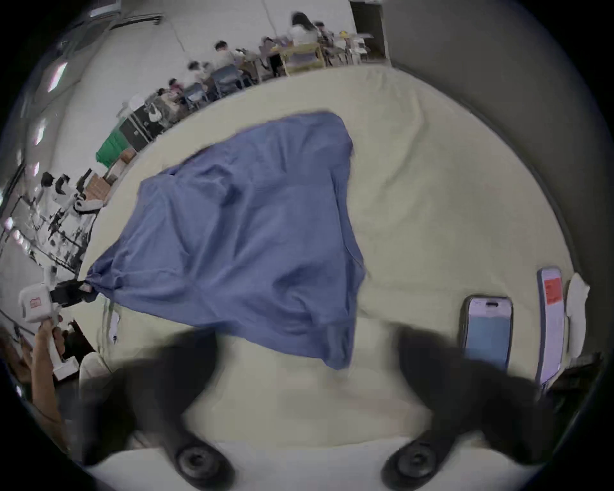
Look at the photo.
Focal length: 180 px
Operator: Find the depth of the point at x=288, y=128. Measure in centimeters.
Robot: 34.5 centimeters or so.
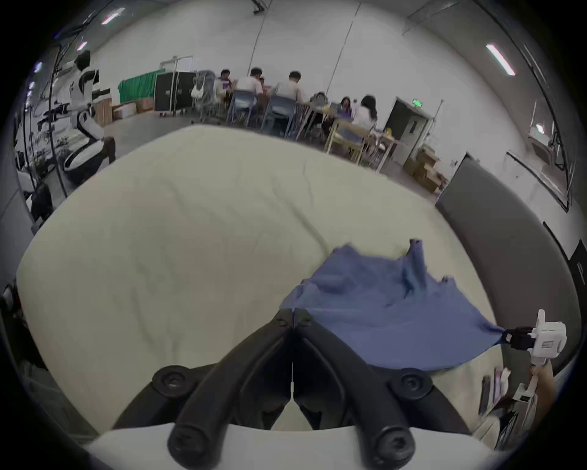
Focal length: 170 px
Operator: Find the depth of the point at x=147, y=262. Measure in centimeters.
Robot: 26.4 centimeters or so.
